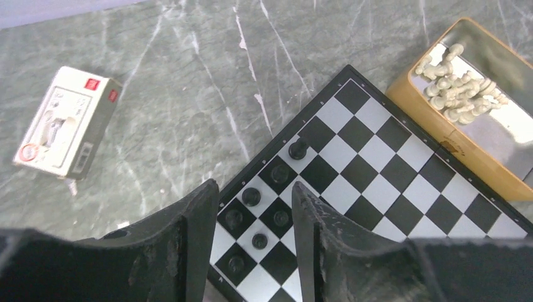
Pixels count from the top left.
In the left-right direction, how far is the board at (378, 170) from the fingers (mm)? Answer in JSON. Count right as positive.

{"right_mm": 130}

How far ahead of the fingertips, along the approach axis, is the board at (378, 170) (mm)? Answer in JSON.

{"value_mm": 94}

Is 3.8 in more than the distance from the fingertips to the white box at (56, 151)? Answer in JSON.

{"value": false}

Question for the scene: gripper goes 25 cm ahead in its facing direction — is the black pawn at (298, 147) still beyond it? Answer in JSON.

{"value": false}

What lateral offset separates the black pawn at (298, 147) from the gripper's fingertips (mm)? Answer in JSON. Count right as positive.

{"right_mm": 39}

